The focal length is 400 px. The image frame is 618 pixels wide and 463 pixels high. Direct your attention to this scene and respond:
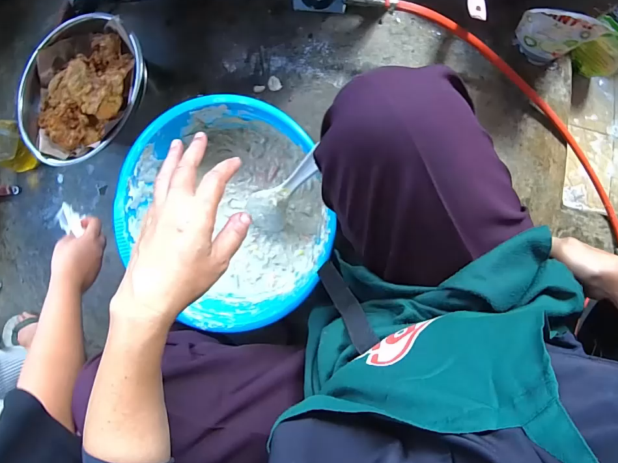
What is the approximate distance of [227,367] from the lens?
0.38 m

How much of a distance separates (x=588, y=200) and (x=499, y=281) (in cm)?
67.7

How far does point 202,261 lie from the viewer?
30.3 cm

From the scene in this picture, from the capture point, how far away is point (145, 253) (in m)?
0.29

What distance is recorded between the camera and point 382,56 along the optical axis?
0.69 m

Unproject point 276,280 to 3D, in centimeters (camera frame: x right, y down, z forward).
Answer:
(-4.6, 7.0, 56.4)

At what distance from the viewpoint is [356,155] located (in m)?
0.30

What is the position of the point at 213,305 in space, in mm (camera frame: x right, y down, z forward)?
(-131, 101, 531)

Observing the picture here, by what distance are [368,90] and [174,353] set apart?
0.31 m

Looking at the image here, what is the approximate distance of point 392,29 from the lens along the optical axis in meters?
0.69

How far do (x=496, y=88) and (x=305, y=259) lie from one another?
497 mm

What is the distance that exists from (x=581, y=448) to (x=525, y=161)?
673 millimetres

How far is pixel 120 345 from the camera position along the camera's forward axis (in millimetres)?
278

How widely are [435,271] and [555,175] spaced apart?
1.785 ft

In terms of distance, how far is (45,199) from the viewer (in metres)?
0.78

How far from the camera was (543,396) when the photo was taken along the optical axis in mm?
174

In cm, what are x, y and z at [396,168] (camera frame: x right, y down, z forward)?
(6.5, -4.7, 29.0)
